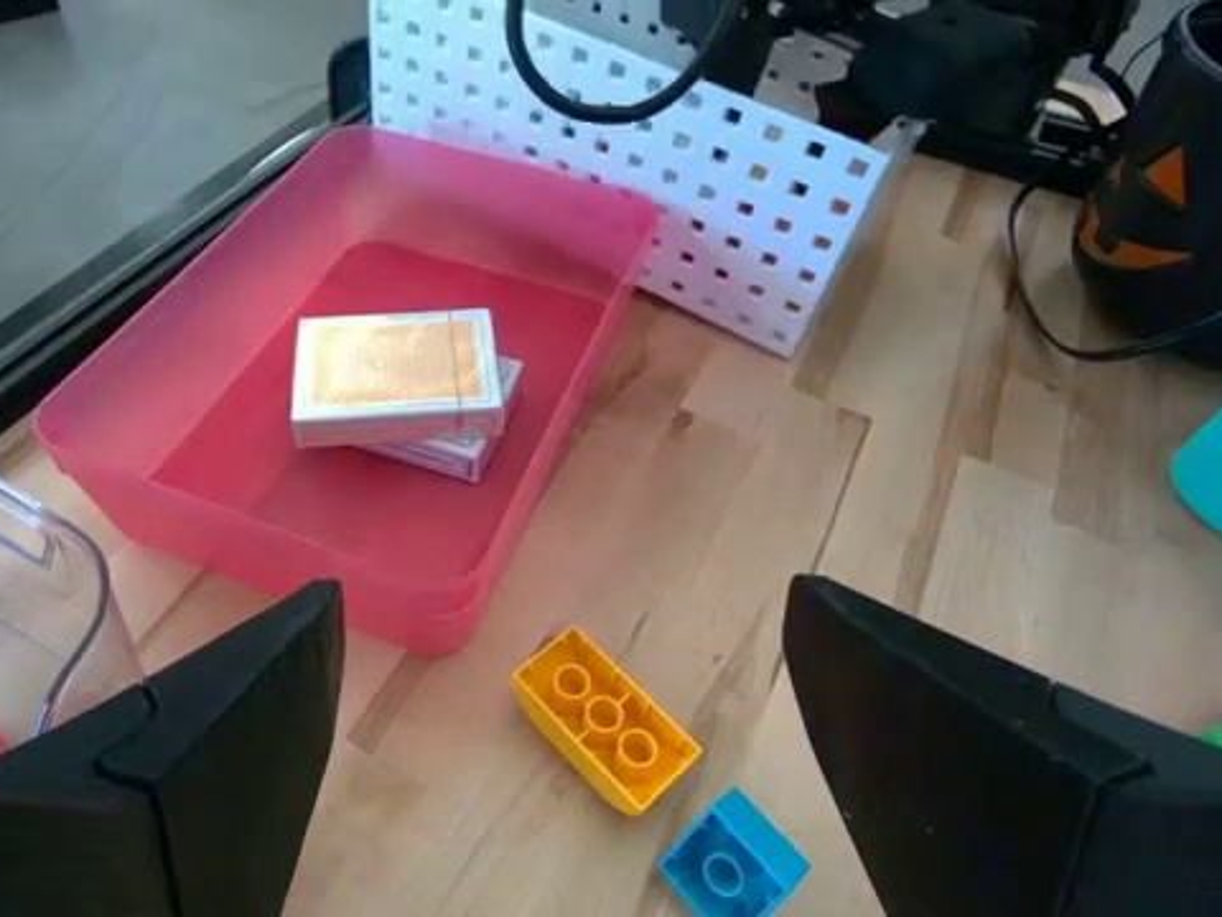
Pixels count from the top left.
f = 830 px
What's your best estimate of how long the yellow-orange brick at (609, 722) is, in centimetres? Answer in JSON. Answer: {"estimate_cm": 6.5}
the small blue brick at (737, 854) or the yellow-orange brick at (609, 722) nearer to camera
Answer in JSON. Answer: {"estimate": "small blue brick"}
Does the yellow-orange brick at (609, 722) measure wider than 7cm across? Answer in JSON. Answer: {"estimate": false}
